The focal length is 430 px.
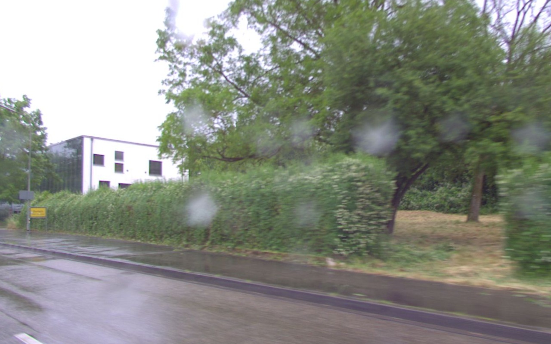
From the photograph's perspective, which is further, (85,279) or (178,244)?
(178,244)

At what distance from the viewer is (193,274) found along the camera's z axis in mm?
14740

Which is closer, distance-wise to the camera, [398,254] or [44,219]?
[398,254]

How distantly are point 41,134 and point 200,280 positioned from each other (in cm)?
4747

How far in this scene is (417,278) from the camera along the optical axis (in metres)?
8.40

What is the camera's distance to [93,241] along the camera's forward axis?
2263 centimetres

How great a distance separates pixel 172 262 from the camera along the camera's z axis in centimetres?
1645

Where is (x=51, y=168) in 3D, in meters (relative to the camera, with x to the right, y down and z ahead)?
(-26.85, -0.31, 53.70)

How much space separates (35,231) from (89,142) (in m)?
21.6

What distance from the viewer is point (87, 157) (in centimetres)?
5224

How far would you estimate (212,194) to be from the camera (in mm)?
14662

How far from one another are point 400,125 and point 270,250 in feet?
17.4

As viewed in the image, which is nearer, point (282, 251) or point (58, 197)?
point (282, 251)

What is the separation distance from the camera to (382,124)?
12.5m

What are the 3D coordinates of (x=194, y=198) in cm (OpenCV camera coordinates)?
(-284, 94, 1538)

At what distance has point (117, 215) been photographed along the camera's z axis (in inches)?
833

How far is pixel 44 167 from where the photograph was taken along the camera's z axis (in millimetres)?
54274

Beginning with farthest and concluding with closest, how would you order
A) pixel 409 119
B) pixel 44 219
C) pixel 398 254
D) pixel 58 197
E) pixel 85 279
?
pixel 58 197, pixel 44 219, pixel 409 119, pixel 398 254, pixel 85 279

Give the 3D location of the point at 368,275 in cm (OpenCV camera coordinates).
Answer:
(200, 215, 894)

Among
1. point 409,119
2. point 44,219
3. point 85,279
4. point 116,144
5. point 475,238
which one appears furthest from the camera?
point 116,144

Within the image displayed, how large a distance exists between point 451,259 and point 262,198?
5591 millimetres

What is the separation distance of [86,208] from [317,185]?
18391mm

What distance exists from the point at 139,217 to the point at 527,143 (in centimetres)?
1506
